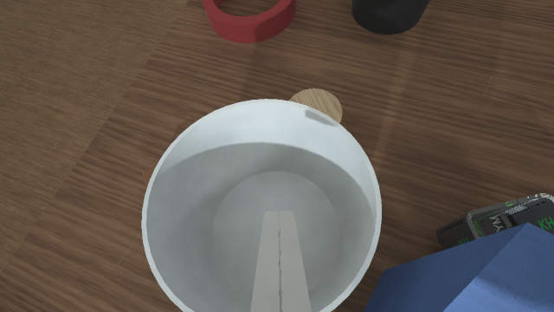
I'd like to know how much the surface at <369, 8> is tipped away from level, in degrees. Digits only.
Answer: 85
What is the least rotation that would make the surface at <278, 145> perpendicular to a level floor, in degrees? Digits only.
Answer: 7
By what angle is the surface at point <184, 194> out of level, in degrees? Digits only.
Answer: 86
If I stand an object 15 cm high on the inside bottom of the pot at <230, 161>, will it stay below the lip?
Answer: no
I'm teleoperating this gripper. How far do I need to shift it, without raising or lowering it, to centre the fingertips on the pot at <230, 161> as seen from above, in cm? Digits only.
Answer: 2
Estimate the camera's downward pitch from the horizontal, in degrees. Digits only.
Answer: 65
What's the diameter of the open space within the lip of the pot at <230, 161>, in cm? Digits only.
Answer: 11
